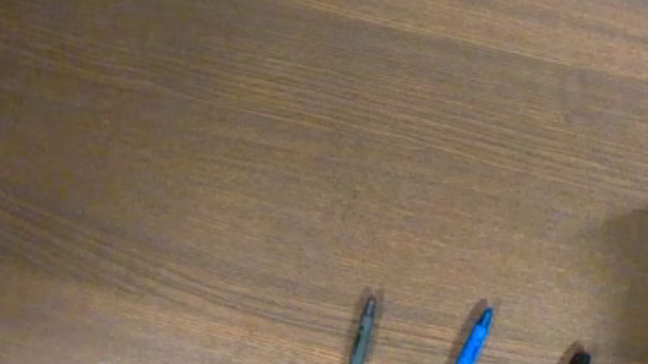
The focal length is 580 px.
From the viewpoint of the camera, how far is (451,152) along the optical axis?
1.558ft

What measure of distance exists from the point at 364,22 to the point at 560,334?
0.32 m

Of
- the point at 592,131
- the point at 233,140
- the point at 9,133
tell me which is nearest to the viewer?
the point at 592,131

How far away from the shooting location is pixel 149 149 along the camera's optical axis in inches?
20.39

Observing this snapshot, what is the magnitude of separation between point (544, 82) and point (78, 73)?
16.15 inches

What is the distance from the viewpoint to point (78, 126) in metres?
0.53

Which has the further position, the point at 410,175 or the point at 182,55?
the point at 182,55

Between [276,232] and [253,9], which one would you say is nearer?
[276,232]

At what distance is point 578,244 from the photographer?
0.44m

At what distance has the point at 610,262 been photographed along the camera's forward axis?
0.43 meters

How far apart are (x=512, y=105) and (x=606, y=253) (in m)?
0.15

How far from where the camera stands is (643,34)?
0.47 m

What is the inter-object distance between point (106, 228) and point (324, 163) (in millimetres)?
187

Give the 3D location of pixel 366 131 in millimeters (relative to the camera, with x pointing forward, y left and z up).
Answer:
(491, -37, 43)

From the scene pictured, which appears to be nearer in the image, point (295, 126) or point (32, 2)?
point (295, 126)

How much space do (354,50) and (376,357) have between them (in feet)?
0.86

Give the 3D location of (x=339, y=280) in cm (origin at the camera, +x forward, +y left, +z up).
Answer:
(46.4, -1.4, -7.9)

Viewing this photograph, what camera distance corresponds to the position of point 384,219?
47.0 centimetres

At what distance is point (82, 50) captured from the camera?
1.811 feet

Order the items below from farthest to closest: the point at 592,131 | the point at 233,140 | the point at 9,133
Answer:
the point at 9,133, the point at 233,140, the point at 592,131

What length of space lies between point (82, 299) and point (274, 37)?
0.886 feet

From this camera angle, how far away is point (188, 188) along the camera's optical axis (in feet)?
1.65

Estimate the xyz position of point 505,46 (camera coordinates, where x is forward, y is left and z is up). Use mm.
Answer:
(489, -160, 119)
